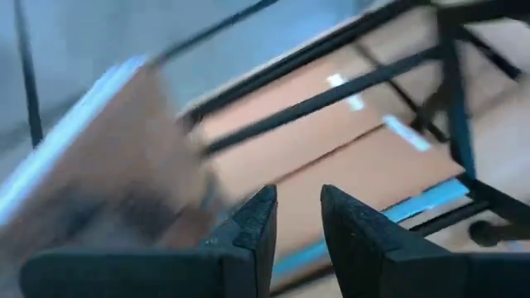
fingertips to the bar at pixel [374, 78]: 21.6 cm
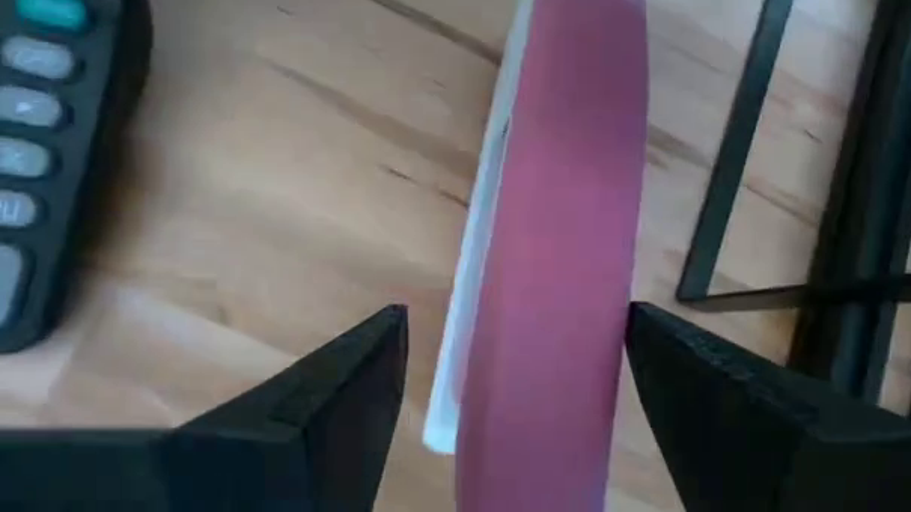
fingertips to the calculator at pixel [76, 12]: 14.4 cm
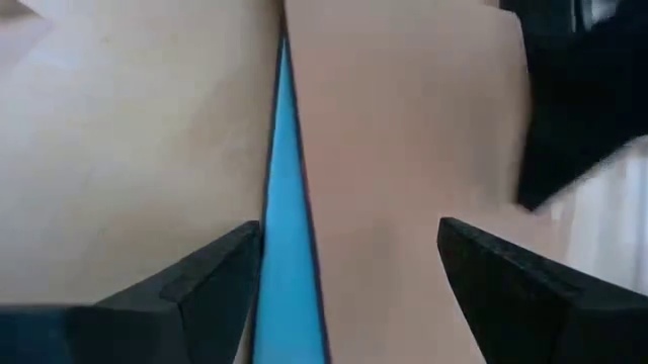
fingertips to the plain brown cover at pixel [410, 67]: 9.5 cm
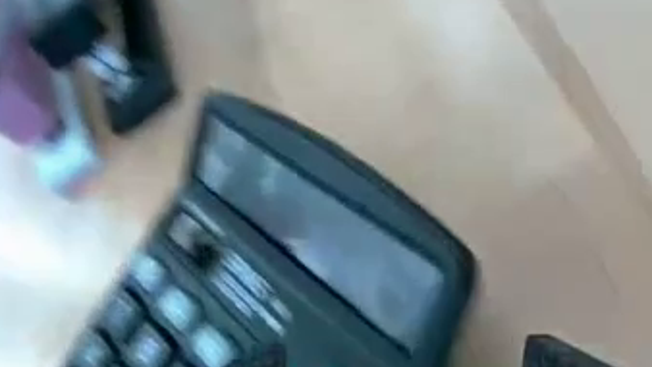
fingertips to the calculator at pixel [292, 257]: 5.9 cm
